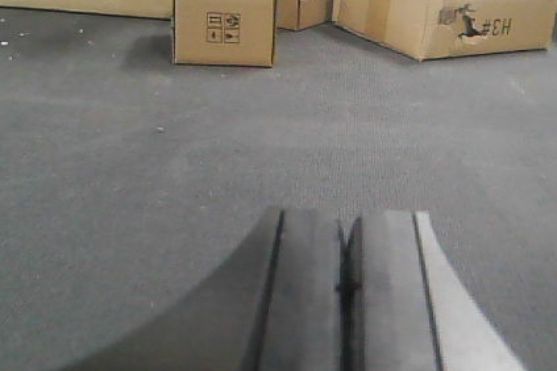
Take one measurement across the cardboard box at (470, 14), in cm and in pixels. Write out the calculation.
Physical span ≈ 32.1 cm
Opposite edges: (333, 14), (555, 14)
Span in the image = 555 - 333 = 222 px
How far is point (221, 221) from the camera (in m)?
0.418
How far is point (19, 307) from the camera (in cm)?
32.4
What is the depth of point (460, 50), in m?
0.873
